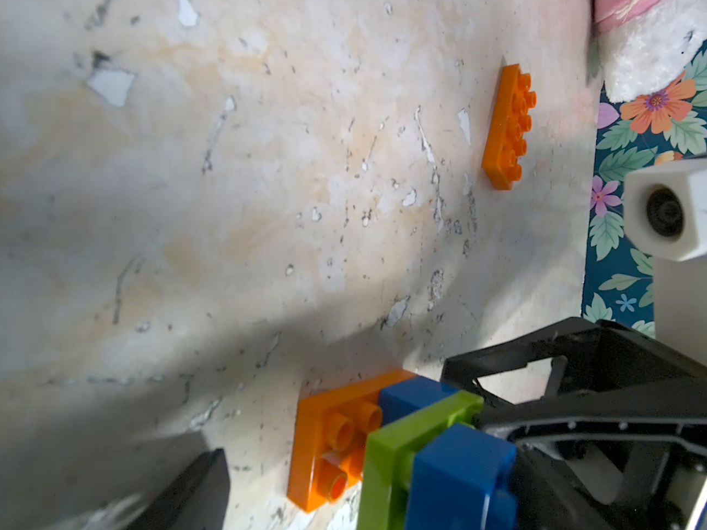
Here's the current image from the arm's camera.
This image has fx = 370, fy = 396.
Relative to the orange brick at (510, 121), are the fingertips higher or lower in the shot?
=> lower
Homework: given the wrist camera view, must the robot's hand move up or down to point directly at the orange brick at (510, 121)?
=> up
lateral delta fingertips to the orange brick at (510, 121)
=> right by 8 cm
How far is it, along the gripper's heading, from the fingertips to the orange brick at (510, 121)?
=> about 17 cm
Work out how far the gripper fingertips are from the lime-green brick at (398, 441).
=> about 1 cm
